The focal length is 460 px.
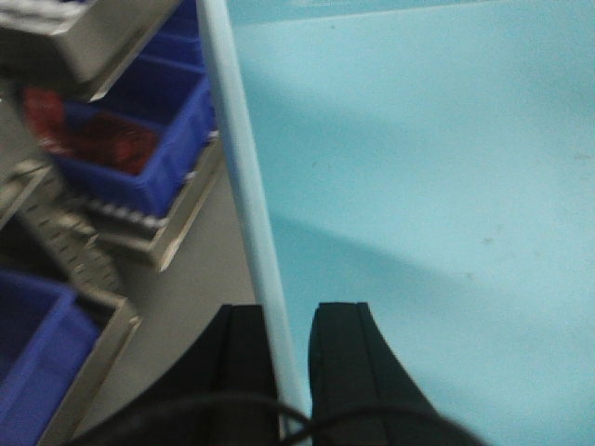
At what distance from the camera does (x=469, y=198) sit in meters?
0.21

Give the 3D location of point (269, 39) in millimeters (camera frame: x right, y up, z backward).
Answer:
(-9, 83, -233)

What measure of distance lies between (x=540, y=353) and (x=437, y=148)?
0.329ft

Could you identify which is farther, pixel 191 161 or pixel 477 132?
pixel 191 161

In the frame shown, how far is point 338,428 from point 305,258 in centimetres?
14.2

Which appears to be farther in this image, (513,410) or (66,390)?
(66,390)

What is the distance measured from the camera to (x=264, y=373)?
8.7cm

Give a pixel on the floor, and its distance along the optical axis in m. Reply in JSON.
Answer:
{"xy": [200, 269], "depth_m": 1.073}

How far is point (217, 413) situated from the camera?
0.07 meters

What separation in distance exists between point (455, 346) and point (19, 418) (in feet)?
2.63

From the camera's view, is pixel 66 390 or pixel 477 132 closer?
pixel 477 132

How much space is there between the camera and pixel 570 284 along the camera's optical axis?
0.687 feet

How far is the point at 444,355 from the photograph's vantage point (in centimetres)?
20.1

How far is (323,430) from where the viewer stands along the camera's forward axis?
0.229 ft

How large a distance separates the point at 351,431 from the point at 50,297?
884 millimetres

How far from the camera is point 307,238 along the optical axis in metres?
0.21

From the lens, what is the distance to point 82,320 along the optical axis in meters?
0.89

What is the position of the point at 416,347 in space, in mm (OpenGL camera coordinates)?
(56, -62, -199)
